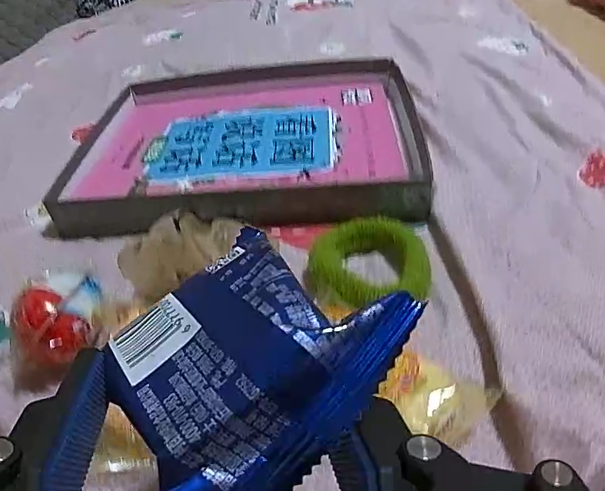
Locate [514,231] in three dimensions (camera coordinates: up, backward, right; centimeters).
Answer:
(0.8, -29.5, 14.4)

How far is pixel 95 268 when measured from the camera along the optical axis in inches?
12.47

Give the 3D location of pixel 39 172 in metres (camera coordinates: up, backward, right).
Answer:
(0.076, -0.426, -0.267)

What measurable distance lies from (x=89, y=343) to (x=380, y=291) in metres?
0.163

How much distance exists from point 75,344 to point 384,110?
0.345m

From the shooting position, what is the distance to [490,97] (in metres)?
0.447

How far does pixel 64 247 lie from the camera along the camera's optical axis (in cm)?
33.8

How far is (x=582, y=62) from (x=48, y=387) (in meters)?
0.684

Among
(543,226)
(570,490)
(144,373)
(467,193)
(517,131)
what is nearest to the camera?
(570,490)

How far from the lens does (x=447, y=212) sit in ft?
1.038

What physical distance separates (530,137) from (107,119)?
42.1cm

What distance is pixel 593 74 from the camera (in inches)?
19.24

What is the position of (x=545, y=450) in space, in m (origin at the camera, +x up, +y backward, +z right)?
(-0.090, -0.177, 0.113)

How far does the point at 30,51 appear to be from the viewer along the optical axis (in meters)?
0.771

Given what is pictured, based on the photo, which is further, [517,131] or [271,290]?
[517,131]

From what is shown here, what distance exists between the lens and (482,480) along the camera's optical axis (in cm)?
7.2

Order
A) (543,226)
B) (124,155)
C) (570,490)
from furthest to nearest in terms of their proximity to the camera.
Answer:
(124,155)
(543,226)
(570,490)

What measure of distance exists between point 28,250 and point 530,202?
1.276 feet

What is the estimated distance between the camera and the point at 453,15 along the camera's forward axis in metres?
0.652

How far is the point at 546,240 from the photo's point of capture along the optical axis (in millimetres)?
285

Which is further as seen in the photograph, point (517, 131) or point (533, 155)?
point (517, 131)

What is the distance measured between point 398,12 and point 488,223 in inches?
20.08
